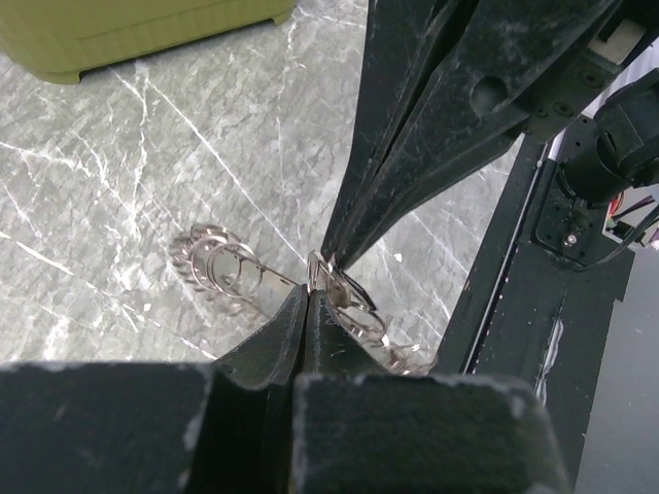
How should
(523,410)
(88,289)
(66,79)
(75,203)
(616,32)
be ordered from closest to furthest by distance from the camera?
(523,410)
(616,32)
(88,289)
(75,203)
(66,79)

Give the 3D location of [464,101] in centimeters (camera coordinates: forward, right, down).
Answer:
(9.2, 3.1, -3.4)

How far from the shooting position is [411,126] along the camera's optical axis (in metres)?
0.10

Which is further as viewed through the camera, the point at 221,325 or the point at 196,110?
the point at 196,110

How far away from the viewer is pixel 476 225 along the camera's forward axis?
17.17 inches

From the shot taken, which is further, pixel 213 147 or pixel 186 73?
pixel 186 73

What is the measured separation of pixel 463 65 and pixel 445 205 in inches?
14.46

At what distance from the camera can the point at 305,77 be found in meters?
0.48

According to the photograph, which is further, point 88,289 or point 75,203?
point 75,203

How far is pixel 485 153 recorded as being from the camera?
142mm

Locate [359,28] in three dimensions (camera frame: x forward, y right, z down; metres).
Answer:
(0.521, 0.041, -0.288)

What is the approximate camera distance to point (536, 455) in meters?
0.03

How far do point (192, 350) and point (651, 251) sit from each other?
500 millimetres

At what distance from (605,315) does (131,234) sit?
0.48 meters

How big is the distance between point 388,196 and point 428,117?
2.6 centimetres

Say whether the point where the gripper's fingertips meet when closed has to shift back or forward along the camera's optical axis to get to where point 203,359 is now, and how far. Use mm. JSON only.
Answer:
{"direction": "forward", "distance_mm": 205}

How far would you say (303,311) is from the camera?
0.389 feet

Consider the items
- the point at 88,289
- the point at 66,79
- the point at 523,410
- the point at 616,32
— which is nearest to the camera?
the point at 523,410

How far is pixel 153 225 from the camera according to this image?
15.44 inches

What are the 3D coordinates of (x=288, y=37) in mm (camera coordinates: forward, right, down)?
(500, -49, -265)

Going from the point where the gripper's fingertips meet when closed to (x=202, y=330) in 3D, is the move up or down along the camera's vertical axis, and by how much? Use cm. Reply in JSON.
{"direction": "down", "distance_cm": 5.6}

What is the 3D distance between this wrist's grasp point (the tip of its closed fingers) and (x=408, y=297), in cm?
26.4

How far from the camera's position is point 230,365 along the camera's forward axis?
78 mm

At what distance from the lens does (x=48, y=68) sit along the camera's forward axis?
407 millimetres

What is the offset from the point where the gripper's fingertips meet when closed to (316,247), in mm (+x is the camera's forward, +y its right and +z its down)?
(255, -6, -20)

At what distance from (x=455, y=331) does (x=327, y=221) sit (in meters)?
0.17

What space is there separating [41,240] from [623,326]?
0.58m
